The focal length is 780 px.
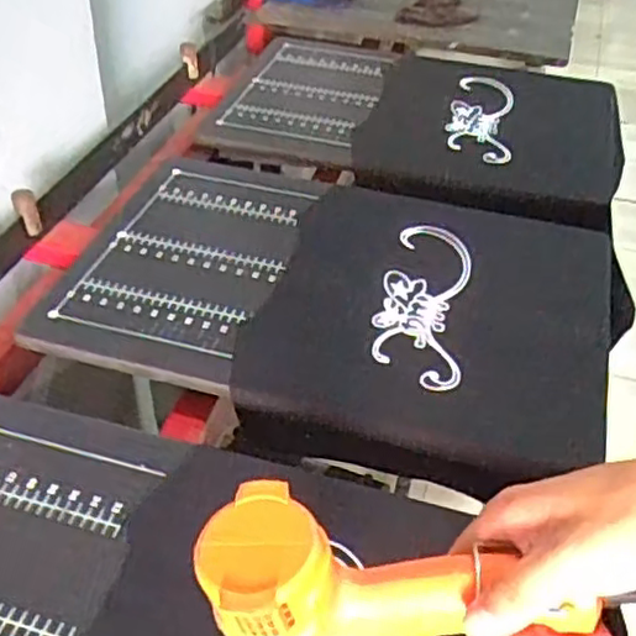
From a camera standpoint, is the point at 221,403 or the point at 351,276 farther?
the point at 351,276

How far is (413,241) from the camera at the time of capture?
3.217 feet

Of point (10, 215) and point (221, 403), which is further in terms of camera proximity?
point (10, 215)

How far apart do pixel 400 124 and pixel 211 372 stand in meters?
0.639

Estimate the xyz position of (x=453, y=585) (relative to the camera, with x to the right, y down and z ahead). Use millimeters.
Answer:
(64, 126, 367)

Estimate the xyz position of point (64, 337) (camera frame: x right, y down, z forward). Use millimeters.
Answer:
(-267, 21, 821)

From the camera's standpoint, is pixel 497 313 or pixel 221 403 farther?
pixel 497 313

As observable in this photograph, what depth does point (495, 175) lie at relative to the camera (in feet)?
3.876

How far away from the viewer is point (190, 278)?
90.9 centimetres

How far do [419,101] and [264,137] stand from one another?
0.960 feet

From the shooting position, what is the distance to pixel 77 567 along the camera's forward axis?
607 millimetres

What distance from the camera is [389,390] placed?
2.582 feet

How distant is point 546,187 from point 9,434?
35.22 inches

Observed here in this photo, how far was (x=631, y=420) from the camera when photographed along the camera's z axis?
82.39 inches

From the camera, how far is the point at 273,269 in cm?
92.7

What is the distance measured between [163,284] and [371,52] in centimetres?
82.2

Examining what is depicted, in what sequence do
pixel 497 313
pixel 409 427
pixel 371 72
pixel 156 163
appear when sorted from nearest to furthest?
pixel 409 427, pixel 497 313, pixel 156 163, pixel 371 72

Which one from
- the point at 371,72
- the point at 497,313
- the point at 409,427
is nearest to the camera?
the point at 409,427

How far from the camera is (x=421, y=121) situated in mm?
1266

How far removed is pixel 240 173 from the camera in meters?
1.126

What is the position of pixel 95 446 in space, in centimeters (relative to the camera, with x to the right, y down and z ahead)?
(-20.2, 11.7, 70.7)

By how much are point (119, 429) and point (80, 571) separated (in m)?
0.149

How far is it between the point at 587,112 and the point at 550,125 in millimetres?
110
